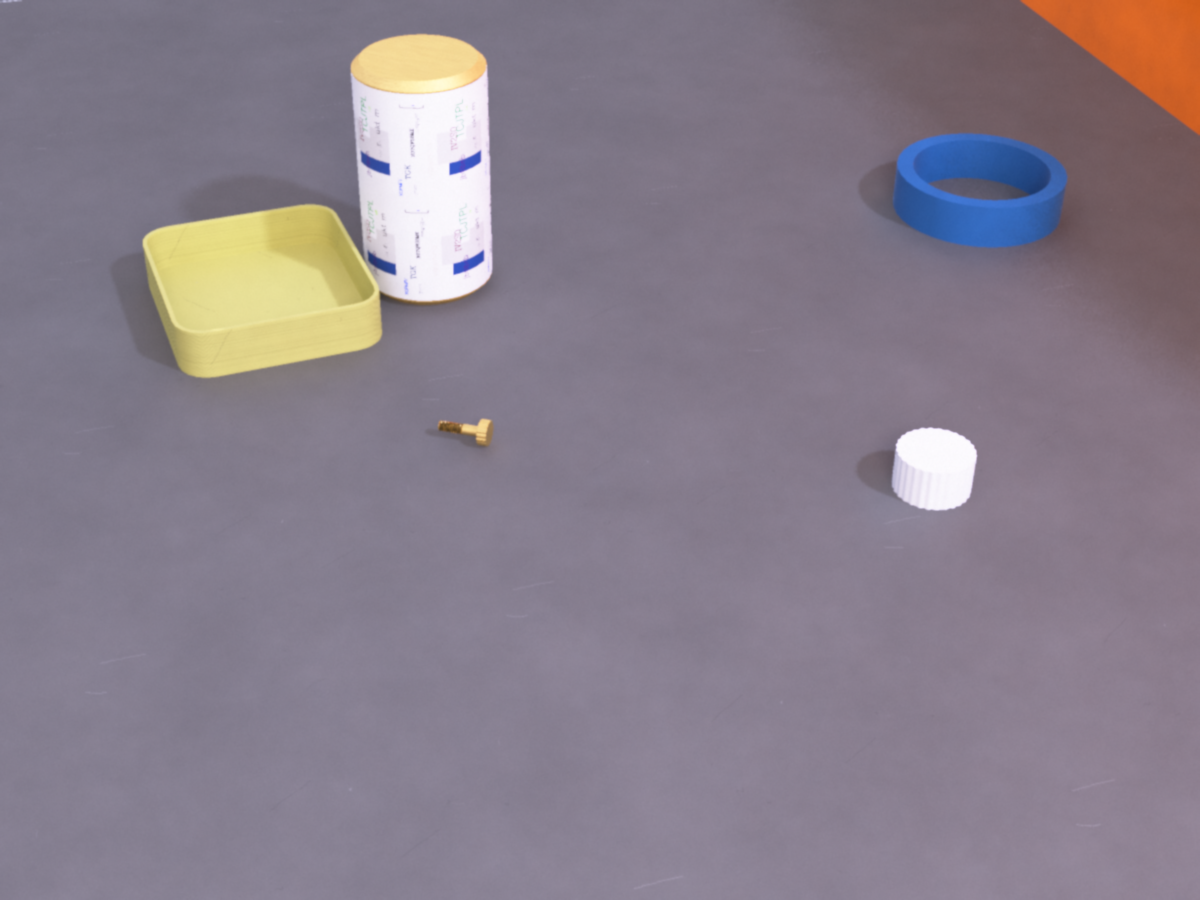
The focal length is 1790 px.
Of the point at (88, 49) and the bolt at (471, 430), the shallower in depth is the bolt at (471, 430).
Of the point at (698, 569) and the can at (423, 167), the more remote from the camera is the can at (423, 167).
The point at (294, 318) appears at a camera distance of 85.9 centimeters.
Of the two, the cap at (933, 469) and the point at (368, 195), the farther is the point at (368, 195).
